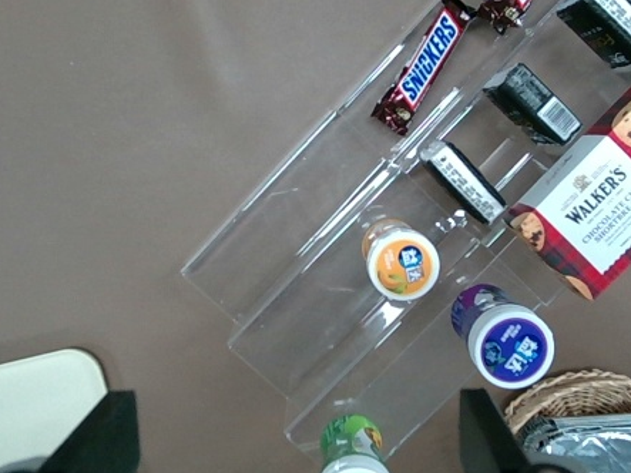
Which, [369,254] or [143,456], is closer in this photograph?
[369,254]

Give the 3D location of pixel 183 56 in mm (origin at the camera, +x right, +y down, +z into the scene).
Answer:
(-131, -179, 556)

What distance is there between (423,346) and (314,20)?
0.347 meters

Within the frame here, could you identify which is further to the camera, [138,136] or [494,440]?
[138,136]

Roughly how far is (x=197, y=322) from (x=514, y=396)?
33.9 cm

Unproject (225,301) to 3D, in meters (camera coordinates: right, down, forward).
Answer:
(-0.092, 0.066, 0.590)

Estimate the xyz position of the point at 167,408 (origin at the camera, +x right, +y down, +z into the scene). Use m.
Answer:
(-0.153, 0.178, 0.610)

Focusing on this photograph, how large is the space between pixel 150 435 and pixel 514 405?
14.98 inches

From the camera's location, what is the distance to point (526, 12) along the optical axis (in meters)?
0.506

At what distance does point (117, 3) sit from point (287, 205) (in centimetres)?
25.6

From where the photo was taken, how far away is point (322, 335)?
58.8 centimetres

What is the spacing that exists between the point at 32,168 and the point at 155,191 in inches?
4.78

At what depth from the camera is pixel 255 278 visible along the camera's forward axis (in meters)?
0.588

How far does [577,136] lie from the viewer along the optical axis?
1.378 ft

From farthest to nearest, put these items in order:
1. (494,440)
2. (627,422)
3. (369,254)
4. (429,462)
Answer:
(429,462)
(627,422)
(369,254)
(494,440)

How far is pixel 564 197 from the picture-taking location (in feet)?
1.260

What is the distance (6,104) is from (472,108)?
0.457m

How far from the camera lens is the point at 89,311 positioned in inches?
23.42

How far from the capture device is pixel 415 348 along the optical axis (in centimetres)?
58.3

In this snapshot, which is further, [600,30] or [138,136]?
[138,136]

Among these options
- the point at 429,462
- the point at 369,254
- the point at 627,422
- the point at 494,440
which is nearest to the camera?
the point at 494,440

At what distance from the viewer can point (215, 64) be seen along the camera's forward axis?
0.556 metres

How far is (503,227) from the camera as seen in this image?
45.1cm
